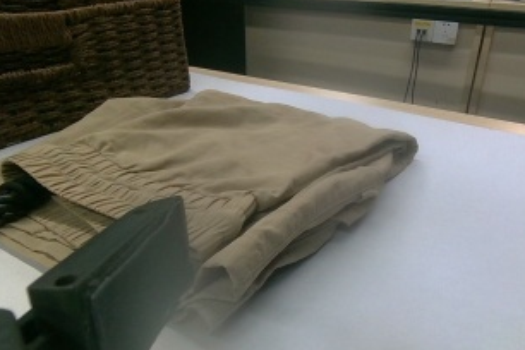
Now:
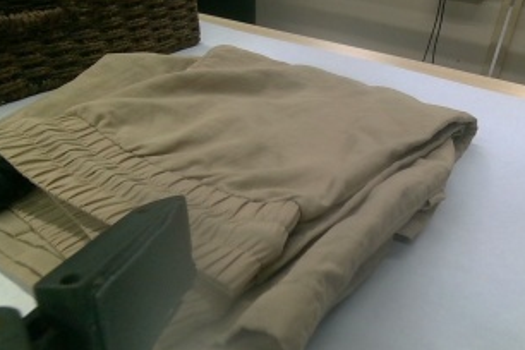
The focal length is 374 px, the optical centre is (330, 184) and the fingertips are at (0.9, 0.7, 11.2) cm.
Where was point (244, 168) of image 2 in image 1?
[217, 178]
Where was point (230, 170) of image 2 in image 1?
[207, 180]
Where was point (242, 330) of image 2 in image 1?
[204, 270]
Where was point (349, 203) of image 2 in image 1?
[295, 196]
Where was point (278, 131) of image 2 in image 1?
[250, 153]
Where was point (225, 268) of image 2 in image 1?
[195, 238]
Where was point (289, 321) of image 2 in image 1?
[235, 258]
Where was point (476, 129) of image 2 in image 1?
[416, 147]
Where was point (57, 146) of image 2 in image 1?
[69, 165]
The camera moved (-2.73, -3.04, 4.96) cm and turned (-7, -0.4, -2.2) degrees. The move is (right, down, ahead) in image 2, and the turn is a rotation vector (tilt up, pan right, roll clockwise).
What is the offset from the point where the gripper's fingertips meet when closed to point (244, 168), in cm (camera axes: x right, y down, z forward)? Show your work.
Same point in image 1: (217, 178)
Lens distortion: small
Corrected for the turn = (217, 178) rotated by (7, 0.4, 2.2) degrees = (220, 128)
Parallax in y = 128 - 168 = -40 px
Pixels from centre = 128 - 184 = -56 px
Depth = (focal length × move down - pixels from centre × move ahead) / parallax = (374 × (-3.04) - (-56) × 4.96) / (-40) = (-1136.96 - (-277.76)) / (-40) = -859.2 / (-40) = 21.5 cm
Right of the camera = (x - centre x) × depth / focal length = (244 - 330) × 21.5 / 374 = -4.9 cm
Down from the camera = (y - centre y) × depth / focal length = (168 - 184) × 21.5 / 374 = -0.9 cm
From the fingertips = (right, down, depth) - fingertips = (-4.9, -0.9, 21.5) - (0.9, 0.7, 11.2) = (-5.8, -1.6, 10.3) cm
Between the fingers? no
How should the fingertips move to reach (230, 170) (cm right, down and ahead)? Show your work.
Same point in image 1: (207, 180)
Lens distortion: small
Corrected for the turn = (207, 180) rotated by (7, 0.4, 2.2) degrees = (210, 129)
Parallax in y = 129 - 170 = -41 px
Pixels from centre = 129 - 184 = -55 px
Depth = (focal length × move down - pixels from centre × move ahead) / parallax = (374 × (-3.04) - (-55) × 4.96) / (-41) = (-1136.96 - (-272.8)) / (-41) = -864.16 / (-41) = 21.1 cm
Right of the camera = (x - centre x) × depth / focal length = (230 - 330) × 21.1 / 374 = -5.6 cm
Down from the camera = (y - centre y) × depth / focal length = (170 - 184) × 21.1 / 374 = -0.8 cm
From the fingertips = (right, down, depth) - fingertips = (-5.6, -0.8, 21.1) - (0.9, 0.7, 11.2) = (-6.5, -1.5, 9.9) cm
Between the fingers? no
